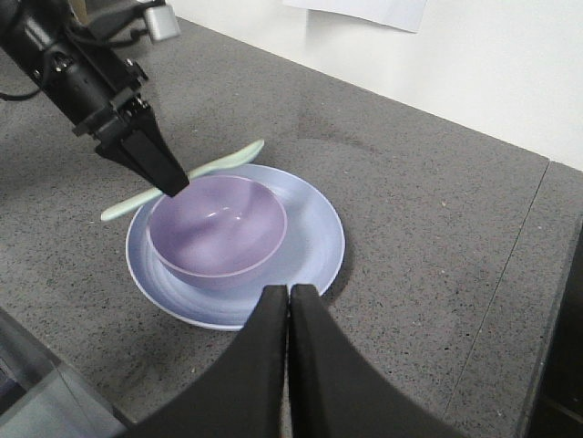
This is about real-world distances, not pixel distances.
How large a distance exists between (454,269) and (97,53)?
0.381 meters

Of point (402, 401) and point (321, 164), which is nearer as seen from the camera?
point (402, 401)

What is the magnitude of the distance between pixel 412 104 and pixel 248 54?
29.8cm

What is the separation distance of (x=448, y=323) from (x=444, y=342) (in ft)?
0.075

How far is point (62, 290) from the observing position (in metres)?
0.422

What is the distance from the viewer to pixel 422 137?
65.3 centimetres

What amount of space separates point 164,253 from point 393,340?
0.220 meters

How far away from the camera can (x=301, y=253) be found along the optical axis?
18.57 inches

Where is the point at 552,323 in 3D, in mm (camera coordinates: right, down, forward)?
(251, 114, 438)

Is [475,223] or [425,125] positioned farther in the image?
[425,125]

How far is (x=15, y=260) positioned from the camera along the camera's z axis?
1.462ft

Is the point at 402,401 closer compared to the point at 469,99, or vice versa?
the point at 402,401

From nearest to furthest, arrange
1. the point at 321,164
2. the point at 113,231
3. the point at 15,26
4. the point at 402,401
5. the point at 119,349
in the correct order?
the point at 402,401 → the point at 15,26 → the point at 119,349 → the point at 113,231 → the point at 321,164

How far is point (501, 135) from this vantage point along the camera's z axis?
65.0 cm

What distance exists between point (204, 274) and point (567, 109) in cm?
47.9

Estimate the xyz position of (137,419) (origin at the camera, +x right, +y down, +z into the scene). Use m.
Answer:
(-0.112, 0.162, 0.349)

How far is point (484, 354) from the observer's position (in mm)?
402

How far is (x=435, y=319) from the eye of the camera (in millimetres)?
423

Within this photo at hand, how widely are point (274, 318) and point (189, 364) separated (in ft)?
1.025

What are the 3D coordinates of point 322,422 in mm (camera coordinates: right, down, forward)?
(5, 29, 62)

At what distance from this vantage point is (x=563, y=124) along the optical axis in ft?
1.904

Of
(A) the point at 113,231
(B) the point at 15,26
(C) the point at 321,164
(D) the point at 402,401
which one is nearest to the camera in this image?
(D) the point at 402,401

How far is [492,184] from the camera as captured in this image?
58.4cm
